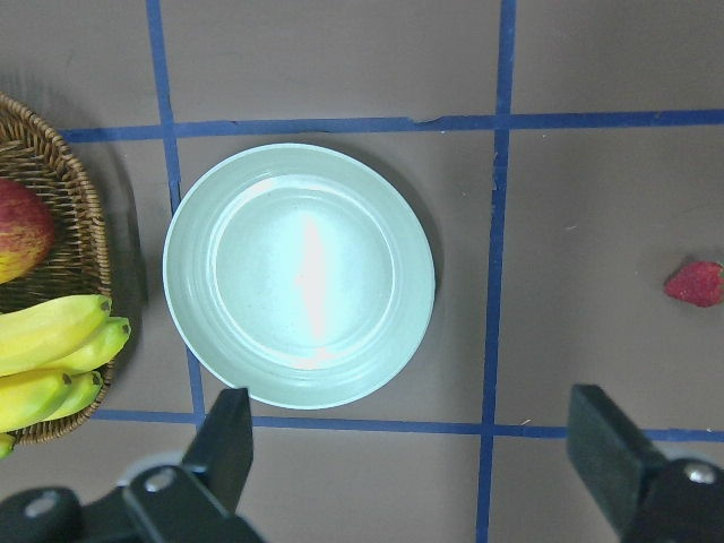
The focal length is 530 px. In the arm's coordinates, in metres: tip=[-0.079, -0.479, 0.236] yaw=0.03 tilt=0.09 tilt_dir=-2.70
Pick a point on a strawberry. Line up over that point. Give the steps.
Strawberry: at (697, 283)
Spot straight below the gripper: (420, 249)
Gap right in the image: about 0.185 m
Gap up in the image: about -0.023 m
Image right, in the arm's axes = (cos(yaw), sin(yaw)) = (cos(0.03), sin(0.03)) = (1.000, 0.030)
Image up, in the arm's axes = (-sin(yaw), cos(yaw)) = (-0.030, 1.000)
Move = gap right * image right + gap up * image up = 0.185 * (1.000, 0.030) + (-0.023) * (-0.030, 1.000) = (0.186, -0.017) m
New position = tip + move = (-0.079, -0.479) + (0.186, -0.017) = (0.107, -0.496) m
Distance to move = sqrt(0.186^2 + (-0.017)^2) = 0.187 m
Lined up to begin with (within 0.02 m)? 0.187 >= 0.02, so no
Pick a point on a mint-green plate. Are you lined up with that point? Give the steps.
Mint-green plate: at (300, 272)
Spot straight below the gripper: (420, 249)
Gap right in the image: about -0.091 m
Gap up in the image: about -0.020 m
Image right, in the arm's axes = (cos(yaw), sin(yaw)) = (cos(0.03), sin(0.03)) = (1.000, 0.030)
Image up, in the arm's axes = (-sin(yaw), cos(yaw)) = (-0.030, 1.000)
Move = gap right * image right + gap up * image up = -0.091 * (1.000, 0.030) + (-0.020) * (-0.030, 1.000) = (-0.090, -0.023) m
New position = tip + move = (-0.079, -0.479) + (-0.090, -0.023) = (-0.169, -0.502) m
Distance to move = sqrt((-0.090)^2 + (-0.023)^2) = 0.093 m
Lined up (within 0.02 m)? 0.093 >= 0.02, so no
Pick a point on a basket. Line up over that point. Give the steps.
Basket: at (36, 158)
Spot straight below the gripper: (420, 249)
Gap right in the image: about -0.284 m
Gap up in the image: about 0.068 m
Image right, in the arm's axes = (cos(yaw), sin(yaw)) = (cos(0.03), sin(0.03)) = (1.000, 0.030)
Image up, in the arm's axes = (-sin(yaw), cos(yaw)) = (-0.030, 1.000)
Move = gap right * image right + gap up * image up = -0.284 * (1.000, 0.030) + 0.068 * (-0.030, 1.000) = (-0.286, 0.059) m
New position = tip + move = (-0.079, -0.479) + (-0.286, 0.059) = (-0.365, -0.420) m
Distance to move = sqrt((-0.286)^2 + 0.059^2) = 0.292 m
Lined up to begin with (within 0.02 m)? 0.292 >= 0.02, so no
